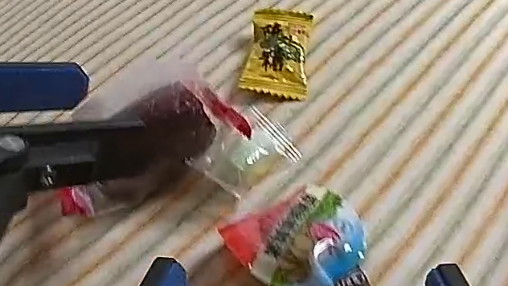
(1) Rotate this picture by 180°. Which side is the dark purple snack on relative to the red-and-blue jelly cup, left or right?
a: left
b: right
Solution: b
(2) If the photo is cropped starting at the lower edge, would the dark purple snack be removed before the red-and-blue jelly cup?
a: yes
b: no
Solution: b
(3) If the arms must not cross, with one working from the image's left and the other from its right, which object goes to the left arm, the red-and-blue jelly cup or the dark purple snack?
a: the dark purple snack
b: the red-and-blue jelly cup
Solution: a
(4) Which of the red-and-blue jelly cup or the yellow candy at (x=276, y=54) leaves more empty space between itself and the bottom of the image?
a: the yellow candy
b: the red-and-blue jelly cup
Solution: a
